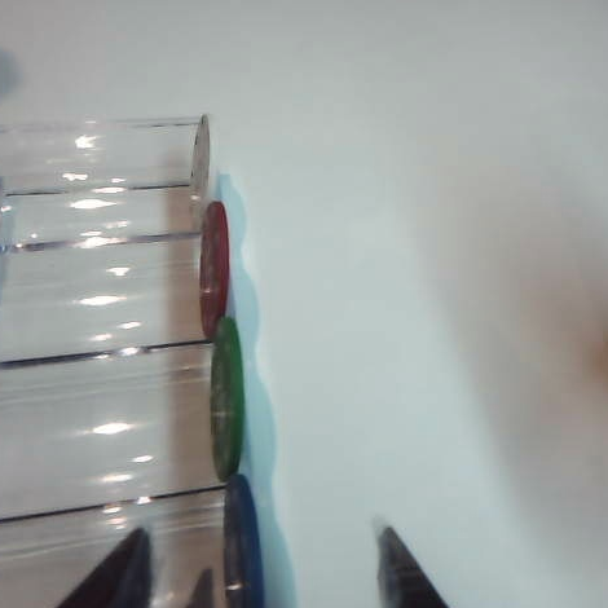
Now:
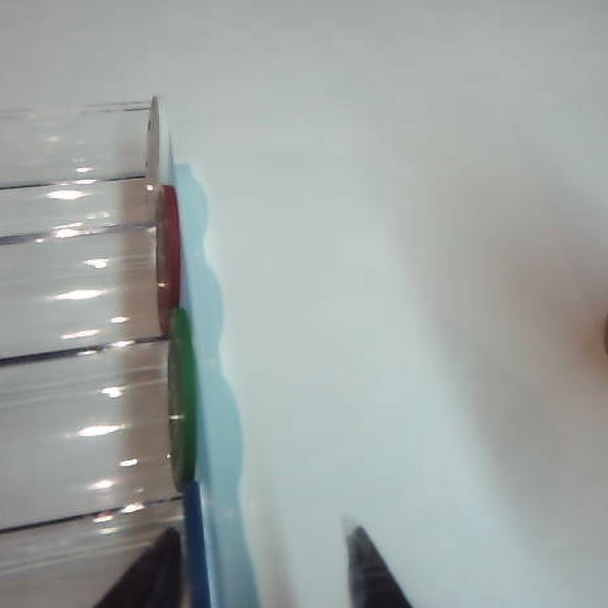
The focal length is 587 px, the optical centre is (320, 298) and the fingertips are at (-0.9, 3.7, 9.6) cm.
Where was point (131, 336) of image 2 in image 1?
[177, 338]
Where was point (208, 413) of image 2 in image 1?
[250, 411]
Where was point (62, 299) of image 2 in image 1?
[115, 301]
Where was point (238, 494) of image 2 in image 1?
[271, 486]
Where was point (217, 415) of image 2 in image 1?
[256, 413]
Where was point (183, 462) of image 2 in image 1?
[229, 454]
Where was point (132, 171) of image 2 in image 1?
[178, 180]
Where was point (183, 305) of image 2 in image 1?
[228, 314]
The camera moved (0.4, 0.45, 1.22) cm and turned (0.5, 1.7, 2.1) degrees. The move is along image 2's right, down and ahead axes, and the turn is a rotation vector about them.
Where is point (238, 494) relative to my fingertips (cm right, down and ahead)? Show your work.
In image 1: (271, 486)
Lens distortion: small
Corrected for the turn = (271, 486) rotated by (-0.5, -1.7, -2.1) degrees = (260, 494)
Shift in x = 260 − 238 = 22 px
Pixels from centre = 260 − 320 = -60 px
Depth = (focal length × move right − pixels from centre × move ahead) / shift = (587 × 0.4 − (-60) × 1.22) / 22 = (234.8 − (-73.2)) / 22 = 308 / 22 = 14.0 cm
Right of the camera = (x − centre x) × depth / focal length = (238 − 320) × 14.0 / 587 = -2.0 cm
Down from the camera = (y − centre y) × depth / focal length = (494 − 298) × 14.0 / 587 = 4.7 cm
From the fingertips = (right, down, depth) − fingertips = (-2.0, 4.7, 14.0) − (-0.9, 3.7, 9.6) = (-1.1, 1.0, 4.4) cm
Between the fingers? no
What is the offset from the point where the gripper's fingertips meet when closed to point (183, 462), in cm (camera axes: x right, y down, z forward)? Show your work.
In image 1: (229, 454)
Lens distortion: small
Corrected for the turn = (229, 454) rotated by (-0.5, -1.7, -2.1) degrees = (217, 464)
Shift in x = 217 − 183 = 34 px
Pixels from centre = 217 − 320 = -103 px
Depth = (focal length × move right − pixels from centre × move ahead) / shift = (587 × 0.4 − (-103) × 1.22) / 34 = (234.8 − (-125.66)) / 34 = 360.46 / 34 = 10.6 cm
Right of the camera = (x − centre x) × depth / focal length = (183 − 320) × 10.6 / 587 = -2.5 cm
Down from the camera = (y − centre y) × depth / focal length = (462 − 298) × 10.6 / 587 = 3.0 cm
From the fingertips = (right, down, depth) − fingertips = (-2.5, 3.0, 10.6) − (-0.9, 3.7, 9.6) = (-1.6, -0.7, 1.0) cm
Between the fingers? maybe
